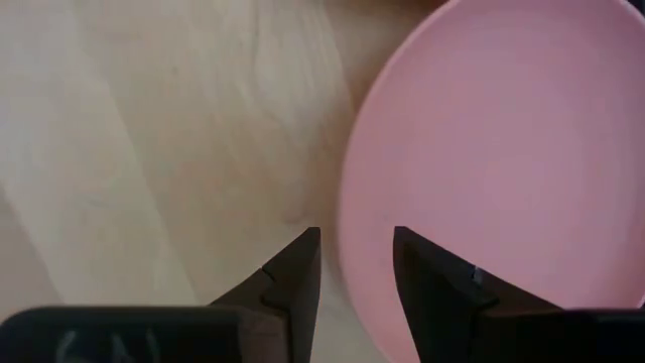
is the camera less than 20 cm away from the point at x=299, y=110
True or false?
True.
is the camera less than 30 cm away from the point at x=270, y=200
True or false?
True.
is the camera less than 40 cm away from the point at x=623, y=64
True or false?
True.
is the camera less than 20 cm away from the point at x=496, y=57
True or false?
True.
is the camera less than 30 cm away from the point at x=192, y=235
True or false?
True.
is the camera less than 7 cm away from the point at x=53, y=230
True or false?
False.
